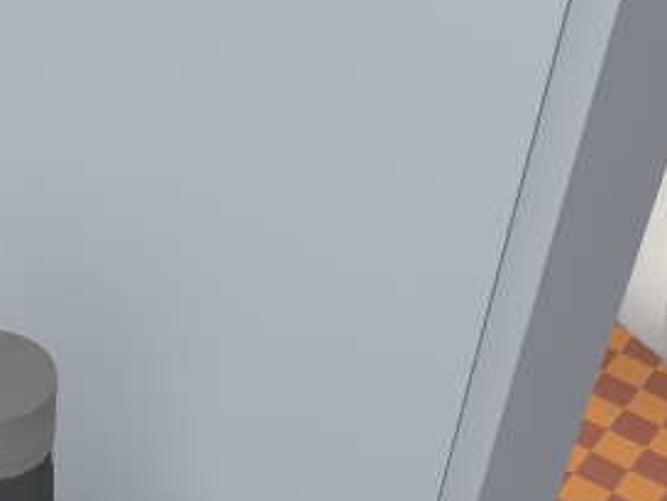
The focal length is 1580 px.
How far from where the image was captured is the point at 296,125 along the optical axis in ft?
1.036

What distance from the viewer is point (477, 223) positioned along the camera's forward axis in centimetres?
31.1

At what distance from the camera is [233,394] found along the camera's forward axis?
0.360m

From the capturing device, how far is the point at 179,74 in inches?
12.62

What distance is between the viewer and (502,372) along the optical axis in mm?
332
